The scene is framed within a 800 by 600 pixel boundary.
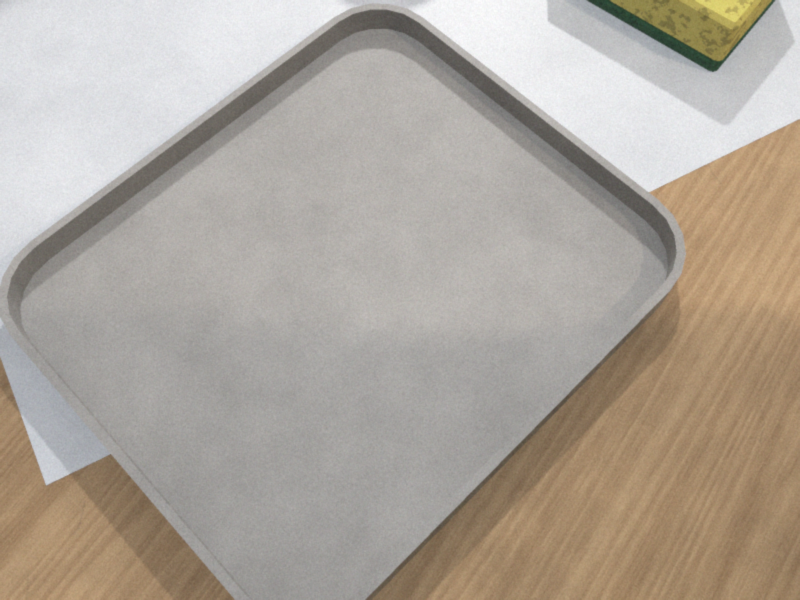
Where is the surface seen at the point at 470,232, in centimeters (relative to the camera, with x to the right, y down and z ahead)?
(2.8, -2.6, 33.7)

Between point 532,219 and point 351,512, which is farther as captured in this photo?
point 532,219

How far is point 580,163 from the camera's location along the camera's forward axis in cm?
34.6

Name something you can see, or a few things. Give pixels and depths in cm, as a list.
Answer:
- tray (340, 303): 32.5 cm

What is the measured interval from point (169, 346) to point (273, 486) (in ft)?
0.22

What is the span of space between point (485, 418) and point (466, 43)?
0.564 ft

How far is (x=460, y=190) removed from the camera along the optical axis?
345 mm

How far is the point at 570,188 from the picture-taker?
345 millimetres

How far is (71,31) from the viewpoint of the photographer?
385mm

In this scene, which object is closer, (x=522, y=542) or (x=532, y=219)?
(x=522, y=542)

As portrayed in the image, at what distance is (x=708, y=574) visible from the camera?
0.939 feet

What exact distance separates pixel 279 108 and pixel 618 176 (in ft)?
0.47

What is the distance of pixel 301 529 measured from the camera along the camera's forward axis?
290 mm

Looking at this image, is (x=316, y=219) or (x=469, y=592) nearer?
(x=469, y=592)

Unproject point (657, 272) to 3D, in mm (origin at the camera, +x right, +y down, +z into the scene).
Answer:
(98, -10, 329)

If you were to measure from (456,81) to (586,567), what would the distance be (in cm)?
20.3

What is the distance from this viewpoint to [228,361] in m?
0.32

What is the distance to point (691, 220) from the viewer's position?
0.34m
